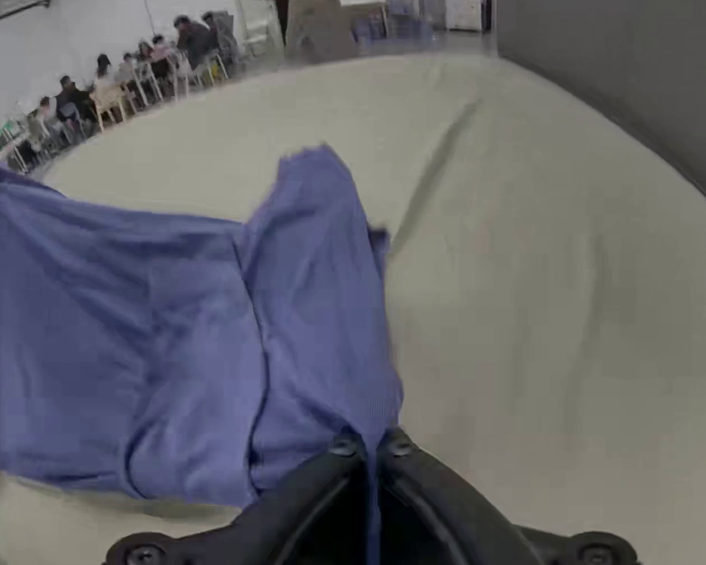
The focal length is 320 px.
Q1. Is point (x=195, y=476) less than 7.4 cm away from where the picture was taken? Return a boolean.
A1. False

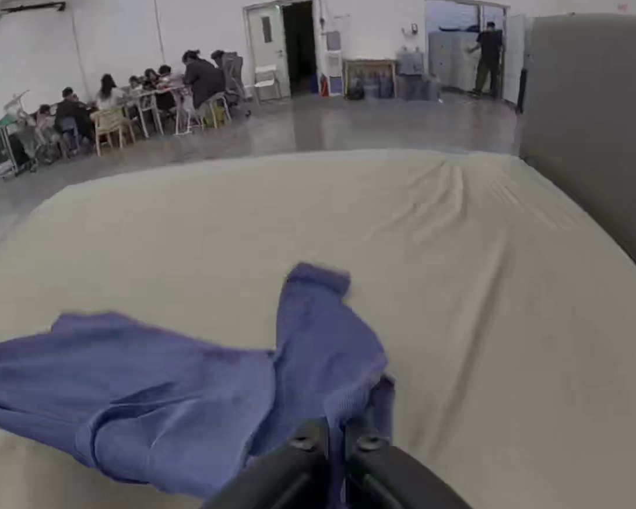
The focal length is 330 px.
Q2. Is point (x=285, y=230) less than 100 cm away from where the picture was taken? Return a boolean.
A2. True

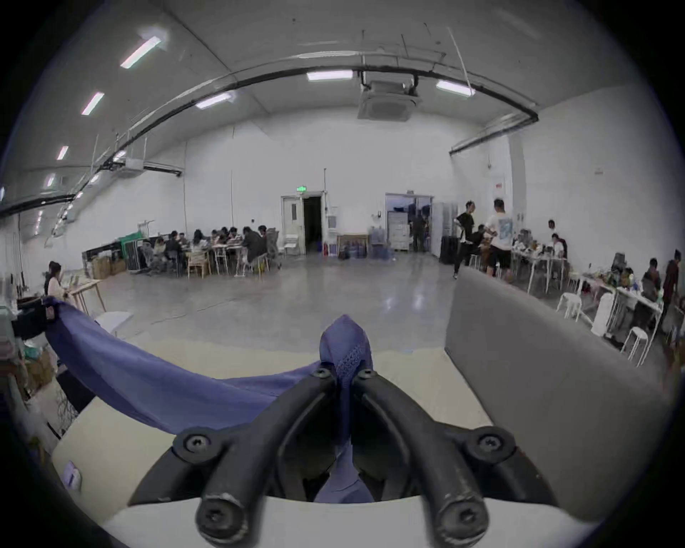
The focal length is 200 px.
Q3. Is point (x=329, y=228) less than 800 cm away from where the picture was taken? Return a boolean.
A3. True

